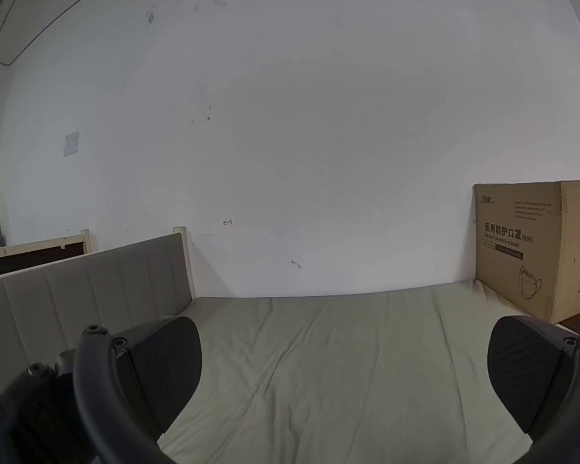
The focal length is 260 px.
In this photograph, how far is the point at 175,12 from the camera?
1.22m

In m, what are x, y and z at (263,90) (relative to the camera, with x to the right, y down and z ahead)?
(-0.159, -0.709, 1.187)

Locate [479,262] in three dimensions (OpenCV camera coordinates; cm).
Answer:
(94.5, 18.9, 106.7)

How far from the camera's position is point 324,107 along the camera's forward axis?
3.758ft

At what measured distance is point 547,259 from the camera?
55.7cm

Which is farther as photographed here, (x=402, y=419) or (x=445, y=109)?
(x=445, y=109)

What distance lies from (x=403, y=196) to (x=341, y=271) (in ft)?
1.57

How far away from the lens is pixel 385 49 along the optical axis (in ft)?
3.40

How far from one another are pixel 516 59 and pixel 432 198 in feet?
3.55

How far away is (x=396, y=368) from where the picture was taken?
0.62m

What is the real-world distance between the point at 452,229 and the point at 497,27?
4.343ft

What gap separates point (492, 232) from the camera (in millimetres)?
933

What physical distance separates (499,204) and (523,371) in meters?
1.15

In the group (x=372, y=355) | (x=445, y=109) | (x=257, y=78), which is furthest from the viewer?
(x=257, y=78)

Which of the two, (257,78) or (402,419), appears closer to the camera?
(402,419)

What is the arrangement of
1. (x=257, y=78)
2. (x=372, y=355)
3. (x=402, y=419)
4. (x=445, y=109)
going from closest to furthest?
(x=402, y=419)
(x=372, y=355)
(x=445, y=109)
(x=257, y=78)

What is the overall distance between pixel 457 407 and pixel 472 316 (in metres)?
0.48

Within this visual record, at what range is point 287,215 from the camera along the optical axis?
1252mm

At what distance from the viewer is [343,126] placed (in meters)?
1.14

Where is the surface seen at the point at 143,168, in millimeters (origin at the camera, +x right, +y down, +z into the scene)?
(-885, -337, 1374)

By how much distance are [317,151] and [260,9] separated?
3.116 feet

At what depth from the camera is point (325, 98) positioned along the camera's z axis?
1138mm

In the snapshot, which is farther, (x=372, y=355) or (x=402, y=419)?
(x=372, y=355)
